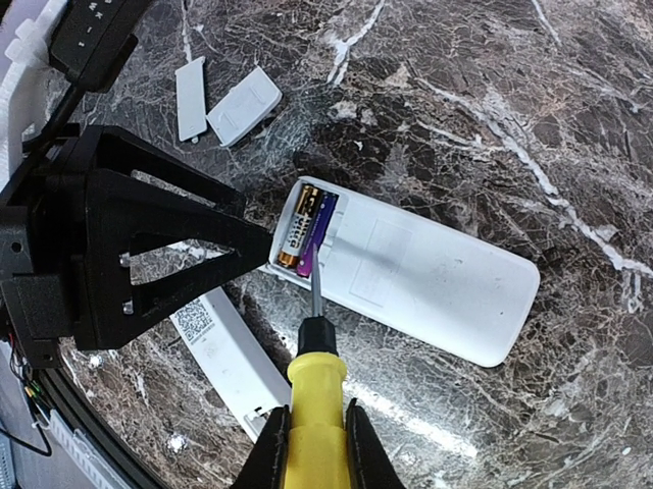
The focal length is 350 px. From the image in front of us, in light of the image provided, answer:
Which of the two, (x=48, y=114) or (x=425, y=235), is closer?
(x=425, y=235)

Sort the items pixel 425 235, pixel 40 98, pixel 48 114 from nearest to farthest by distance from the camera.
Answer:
pixel 40 98 → pixel 425 235 → pixel 48 114

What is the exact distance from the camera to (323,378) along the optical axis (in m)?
0.097

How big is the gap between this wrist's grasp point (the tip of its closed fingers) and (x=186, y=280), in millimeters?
75

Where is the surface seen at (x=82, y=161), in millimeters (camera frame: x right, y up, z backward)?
(-79, 28, -97)

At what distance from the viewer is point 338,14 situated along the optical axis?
18.4 cm

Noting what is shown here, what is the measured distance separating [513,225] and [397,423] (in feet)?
0.403

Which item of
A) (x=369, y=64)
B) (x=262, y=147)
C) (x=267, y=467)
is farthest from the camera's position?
(x=262, y=147)

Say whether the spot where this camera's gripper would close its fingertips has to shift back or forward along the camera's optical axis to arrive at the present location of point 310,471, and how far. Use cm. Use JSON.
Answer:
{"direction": "back", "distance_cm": 3.1}

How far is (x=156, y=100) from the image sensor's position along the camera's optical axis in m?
0.235

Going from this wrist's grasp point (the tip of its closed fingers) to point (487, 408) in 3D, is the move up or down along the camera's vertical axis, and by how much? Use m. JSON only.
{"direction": "down", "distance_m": 0.035}

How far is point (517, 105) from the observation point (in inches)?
5.93

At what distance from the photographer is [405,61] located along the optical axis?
171mm

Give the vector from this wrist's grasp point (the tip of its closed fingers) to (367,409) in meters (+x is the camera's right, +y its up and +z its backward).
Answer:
(0.028, -0.040, -0.087)

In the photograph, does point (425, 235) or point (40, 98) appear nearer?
point (40, 98)

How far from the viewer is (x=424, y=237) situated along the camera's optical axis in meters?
0.152

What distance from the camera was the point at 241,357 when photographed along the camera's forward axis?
0.602 feet

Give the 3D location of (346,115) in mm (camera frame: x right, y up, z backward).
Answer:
(16, 72, -184)

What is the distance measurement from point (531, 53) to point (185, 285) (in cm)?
20.8

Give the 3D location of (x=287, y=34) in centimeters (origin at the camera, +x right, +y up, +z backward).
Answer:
(-1.9, 13.5, -19.6)

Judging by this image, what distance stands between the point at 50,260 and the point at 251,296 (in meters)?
0.132

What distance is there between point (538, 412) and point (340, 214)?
15.1 cm

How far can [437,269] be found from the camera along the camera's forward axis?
0.150 meters

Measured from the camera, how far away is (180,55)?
228 millimetres

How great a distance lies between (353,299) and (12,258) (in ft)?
0.460

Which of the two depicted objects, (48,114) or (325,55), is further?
(48,114)

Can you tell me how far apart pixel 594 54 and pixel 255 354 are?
26.0cm
